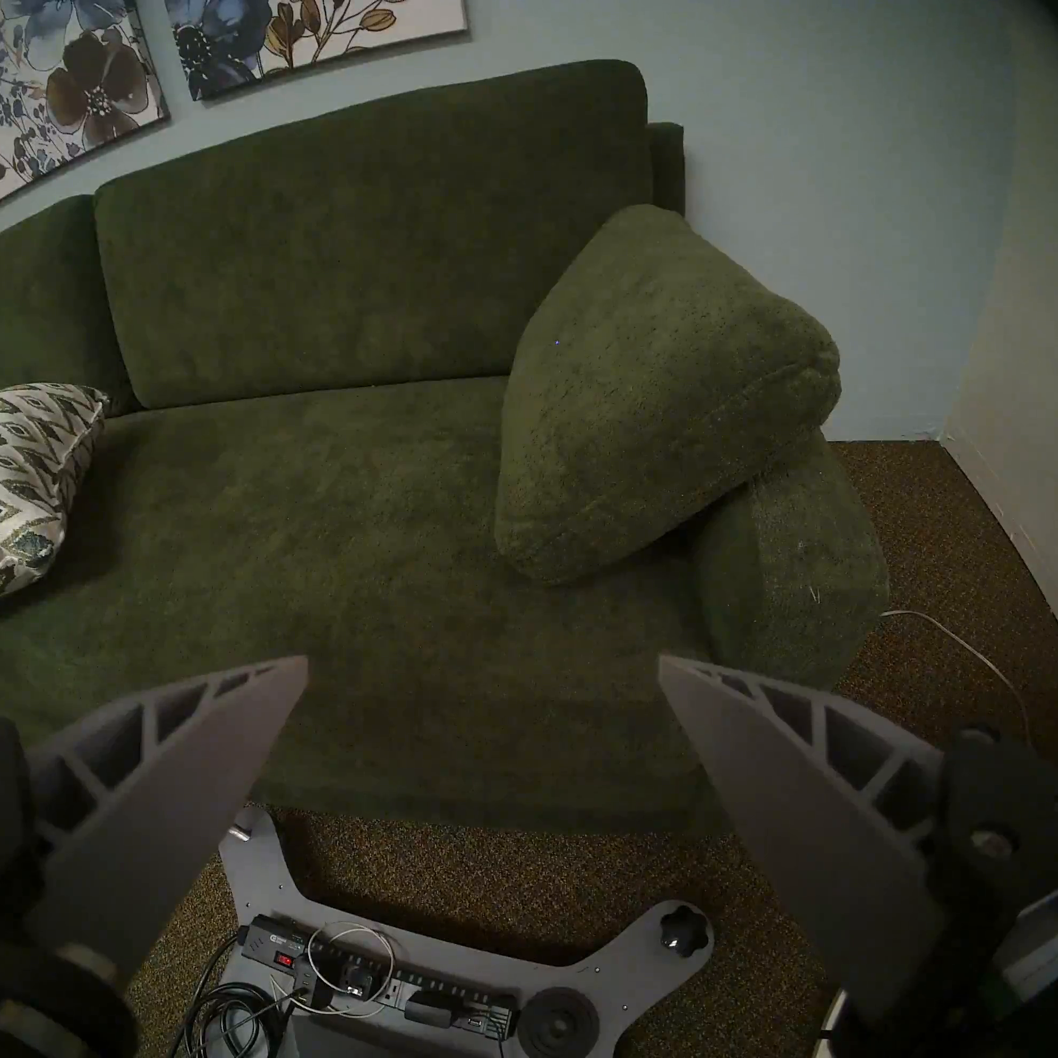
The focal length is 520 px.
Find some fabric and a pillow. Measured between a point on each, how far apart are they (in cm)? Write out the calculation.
Fabric: pixel (384, 240), depth ≈ 76.4 cm
Pillow: pixel (664, 376), depth ≈ 34.0 cm
Difference in the image plane ≈ 43.2 cm
Depth difference = 76.4 - 34.0 = 42.4 cm
Total distance = √(difference in the image plane² + depth difference²) = √(43.2² + 42.4²) = 60.5 cm
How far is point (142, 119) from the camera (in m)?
0.973
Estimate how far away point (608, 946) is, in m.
0.590
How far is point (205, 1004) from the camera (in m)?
0.578
